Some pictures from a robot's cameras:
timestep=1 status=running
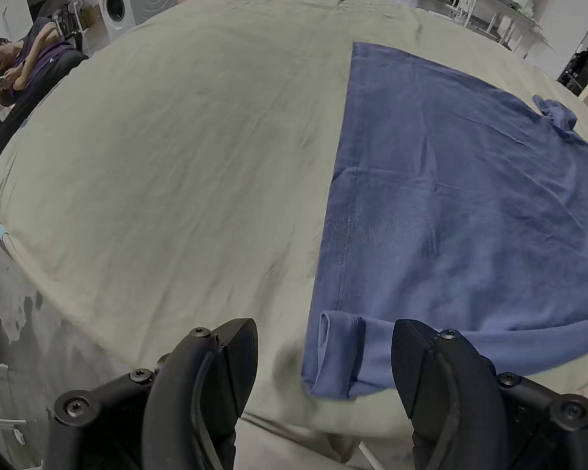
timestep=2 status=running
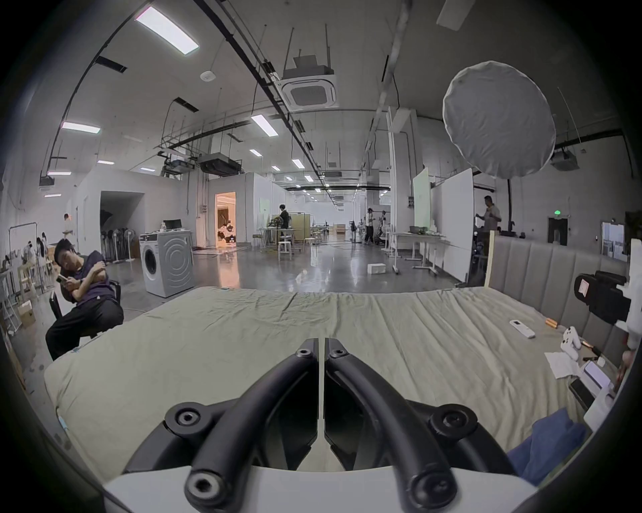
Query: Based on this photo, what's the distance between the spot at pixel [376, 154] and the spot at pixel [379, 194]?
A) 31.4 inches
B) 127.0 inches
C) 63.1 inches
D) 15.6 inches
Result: C
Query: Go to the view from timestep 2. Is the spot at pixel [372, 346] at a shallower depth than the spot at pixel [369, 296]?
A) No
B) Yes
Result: B
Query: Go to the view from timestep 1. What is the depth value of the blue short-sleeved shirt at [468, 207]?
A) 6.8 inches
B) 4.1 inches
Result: A
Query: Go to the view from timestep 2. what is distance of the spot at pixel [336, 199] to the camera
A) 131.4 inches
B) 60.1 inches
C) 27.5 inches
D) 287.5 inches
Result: D
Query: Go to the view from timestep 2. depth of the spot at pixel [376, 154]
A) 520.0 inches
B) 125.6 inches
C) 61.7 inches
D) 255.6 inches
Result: D
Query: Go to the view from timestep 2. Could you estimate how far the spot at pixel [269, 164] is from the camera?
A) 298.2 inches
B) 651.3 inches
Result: A
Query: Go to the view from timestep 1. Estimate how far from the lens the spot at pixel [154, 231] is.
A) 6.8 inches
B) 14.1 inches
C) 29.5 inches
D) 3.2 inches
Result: A
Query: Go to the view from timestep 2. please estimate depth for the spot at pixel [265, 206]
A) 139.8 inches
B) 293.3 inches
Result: B
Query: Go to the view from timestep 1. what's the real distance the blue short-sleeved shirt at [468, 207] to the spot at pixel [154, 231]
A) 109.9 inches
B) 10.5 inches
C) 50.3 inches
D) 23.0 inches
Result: B
